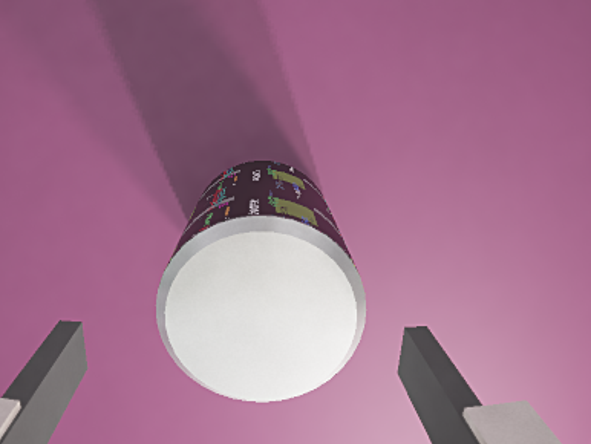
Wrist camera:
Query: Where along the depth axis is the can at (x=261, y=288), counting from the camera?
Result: approx. 166 millimeters
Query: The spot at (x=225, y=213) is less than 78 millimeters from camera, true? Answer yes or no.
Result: no
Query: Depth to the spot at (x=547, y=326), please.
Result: approx. 307 millimeters
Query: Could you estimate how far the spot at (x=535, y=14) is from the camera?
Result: approx. 248 millimeters
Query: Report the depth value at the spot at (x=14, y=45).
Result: approx. 235 millimeters
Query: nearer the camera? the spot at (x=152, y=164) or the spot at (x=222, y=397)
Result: the spot at (x=152, y=164)
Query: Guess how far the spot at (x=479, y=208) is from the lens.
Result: approx. 280 millimeters
